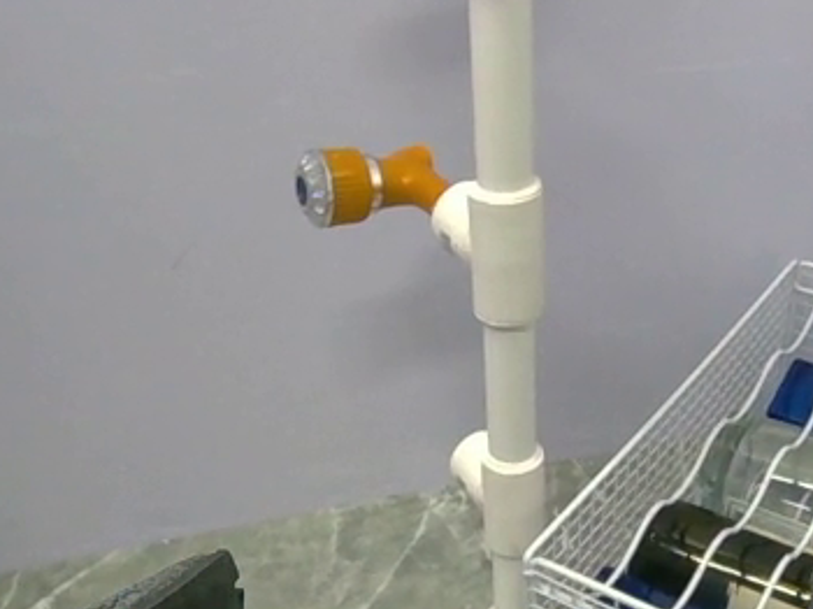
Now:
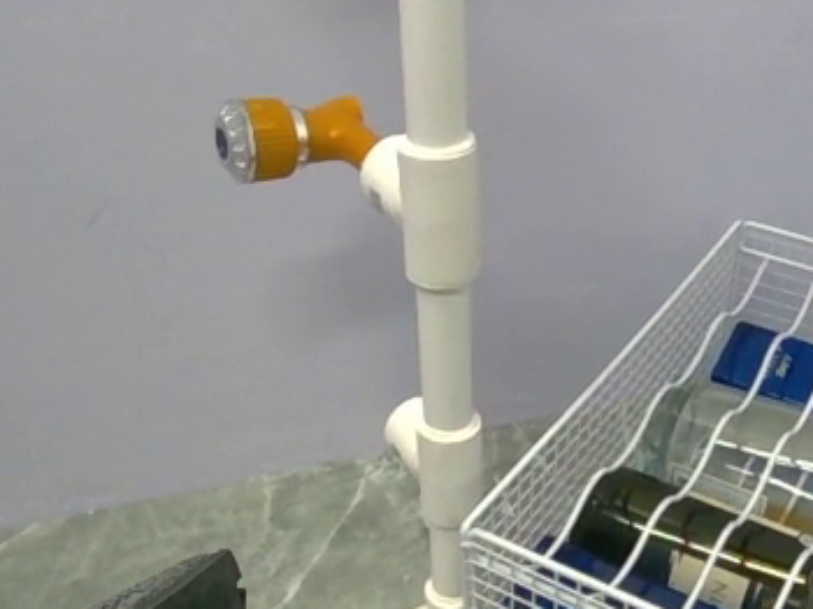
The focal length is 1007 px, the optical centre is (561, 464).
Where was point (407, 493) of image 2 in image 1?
[469, 526]
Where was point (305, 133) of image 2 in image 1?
[379, 180]
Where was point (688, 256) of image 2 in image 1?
[744, 296]
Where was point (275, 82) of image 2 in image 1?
[350, 134]
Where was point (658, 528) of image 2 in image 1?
[715, 560]
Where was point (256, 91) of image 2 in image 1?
[334, 142]
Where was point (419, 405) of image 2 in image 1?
[483, 438]
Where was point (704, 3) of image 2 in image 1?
[760, 52]
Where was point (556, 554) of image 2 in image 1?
[615, 583]
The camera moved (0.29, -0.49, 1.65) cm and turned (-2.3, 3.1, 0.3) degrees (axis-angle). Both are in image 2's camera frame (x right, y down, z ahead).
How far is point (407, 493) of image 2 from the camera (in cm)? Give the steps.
Match in image 1: (469, 526)
Lens distortion: small
Without the rotation = (469, 526) rotated by (2.3, -3.1, -0.3) degrees = (414, 486)
Parallax in x = 414 - 407 = 7 px, too small to triangulate
Depth by eye ≈ 72.8 cm
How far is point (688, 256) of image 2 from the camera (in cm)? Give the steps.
Match in image 1: (744, 296)
Lens distortion: small
Without the rotation = (744, 296) rotated by (2.3, -3.1, -0.3) degrees = (688, 255)
Parallax in y = 255 - 256 = -1 px, too small to triangulate
Depth by eye ≈ 75.2 cm
